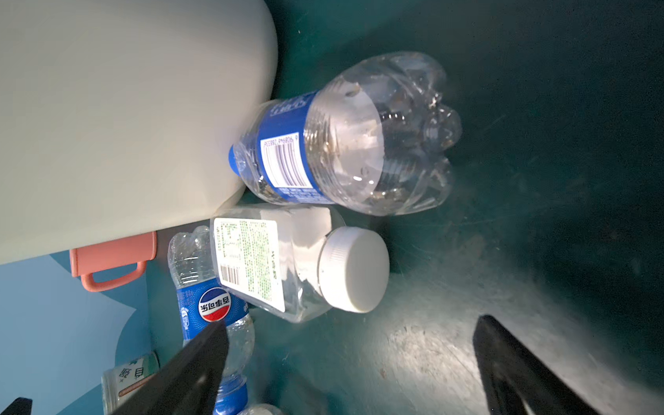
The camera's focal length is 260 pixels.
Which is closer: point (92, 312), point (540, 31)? Point (540, 31).
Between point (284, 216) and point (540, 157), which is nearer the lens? Point (540, 157).
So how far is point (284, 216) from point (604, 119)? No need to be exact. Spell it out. Fifteen centimetres.
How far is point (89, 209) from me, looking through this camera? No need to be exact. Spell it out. Seventeen centimetres.
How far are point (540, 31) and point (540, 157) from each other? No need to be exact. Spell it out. Five centimetres.
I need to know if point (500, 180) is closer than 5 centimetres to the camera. No.
